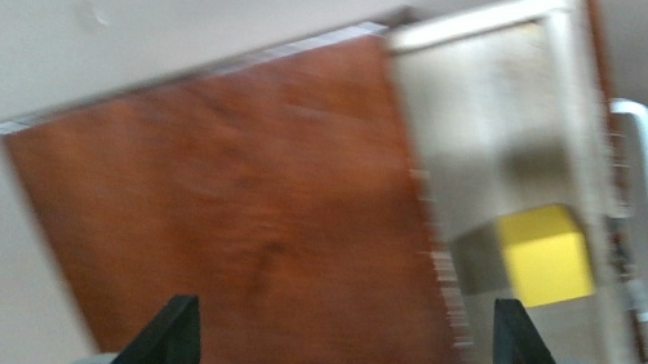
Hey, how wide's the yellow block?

5.5 centimetres

